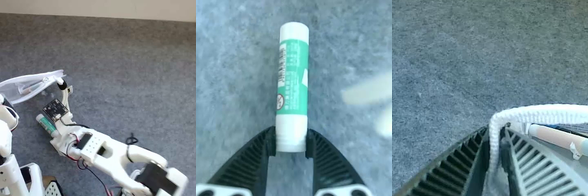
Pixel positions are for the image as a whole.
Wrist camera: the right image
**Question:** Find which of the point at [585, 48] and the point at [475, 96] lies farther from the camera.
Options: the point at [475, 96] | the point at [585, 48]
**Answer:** the point at [585, 48]

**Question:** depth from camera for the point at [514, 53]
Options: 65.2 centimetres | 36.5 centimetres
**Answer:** 36.5 centimetres

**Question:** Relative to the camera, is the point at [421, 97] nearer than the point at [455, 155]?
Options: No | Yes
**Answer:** No

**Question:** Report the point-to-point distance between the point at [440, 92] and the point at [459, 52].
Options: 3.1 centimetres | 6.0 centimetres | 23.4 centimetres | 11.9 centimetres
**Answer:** 6.0 centimetres

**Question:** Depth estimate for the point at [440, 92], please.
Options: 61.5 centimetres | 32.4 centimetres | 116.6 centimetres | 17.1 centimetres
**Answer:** 32.4 centimetres

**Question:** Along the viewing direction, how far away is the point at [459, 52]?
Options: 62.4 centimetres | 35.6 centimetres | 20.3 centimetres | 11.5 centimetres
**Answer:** 35.6 centimetres

